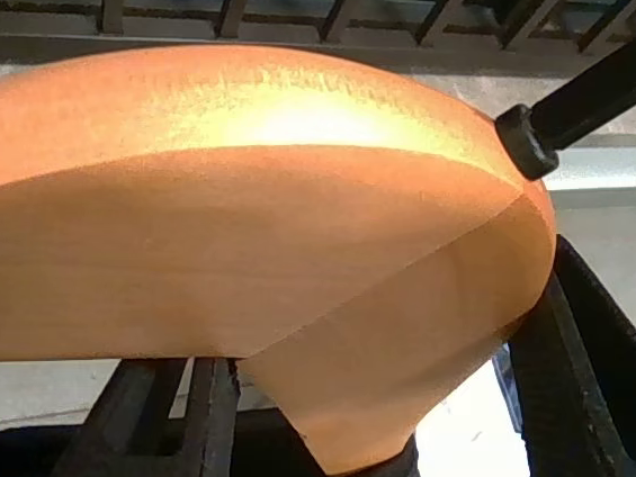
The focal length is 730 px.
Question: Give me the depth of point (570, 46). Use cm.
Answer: 100.9cm

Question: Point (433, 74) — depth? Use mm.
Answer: 955mm

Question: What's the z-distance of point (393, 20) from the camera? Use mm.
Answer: 919mm

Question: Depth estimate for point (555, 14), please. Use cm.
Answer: 95.2cm

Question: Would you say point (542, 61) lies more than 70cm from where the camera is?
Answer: yep

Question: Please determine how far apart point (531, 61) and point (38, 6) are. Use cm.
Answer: 62.9cm

